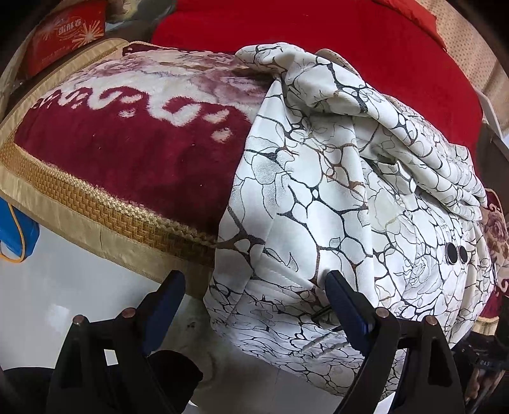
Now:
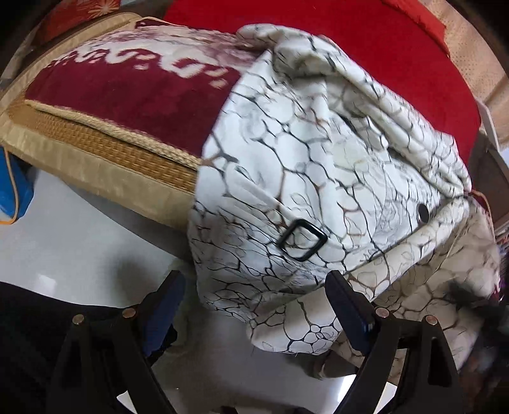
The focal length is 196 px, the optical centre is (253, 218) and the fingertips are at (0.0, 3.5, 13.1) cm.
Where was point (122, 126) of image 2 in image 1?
[116, 197]
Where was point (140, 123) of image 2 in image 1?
[135, 194]
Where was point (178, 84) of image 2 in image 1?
[174, 139]
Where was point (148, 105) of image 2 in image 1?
[143, 172]
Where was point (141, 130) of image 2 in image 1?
[138, 203]
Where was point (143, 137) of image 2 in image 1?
[142, 210]
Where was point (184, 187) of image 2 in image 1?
[197, 261]
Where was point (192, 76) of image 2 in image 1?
[188, 124]
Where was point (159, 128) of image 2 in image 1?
[159, 199]
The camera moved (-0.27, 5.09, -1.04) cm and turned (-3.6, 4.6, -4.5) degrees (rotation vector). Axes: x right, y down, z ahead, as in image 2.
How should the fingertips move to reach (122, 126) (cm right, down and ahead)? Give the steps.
Match in image 1: (116, 197)
Lens distortion: too large to triangulate
Estimated depth: about 14.1 cm
Right of the camera: about -12.5 cm
Down from the camera: about -8.7 cm
Offset = (right, down, depth) - fingertips = (-12.5, -8.7, 14.1) - (0.0, 3.5, 13.1) = (-12.5, -12.2, 1.0) cm
Between the fingers? no
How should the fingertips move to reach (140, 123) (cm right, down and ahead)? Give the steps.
Match in image 1: (135, 194)
Lens distortion: too large to triangulate
Estimated depth: about 14.1 cm
Right of the camera: about -10.3 cm
Down from the camera: about -8.6 cm
Offset = (right, down, depth) - fingertips = (-10.3, -8.6, 14.1) - (0.0, 3.5, 13.1) = (-10.3, -12.1, 1.0) cm
Between the fingers? no
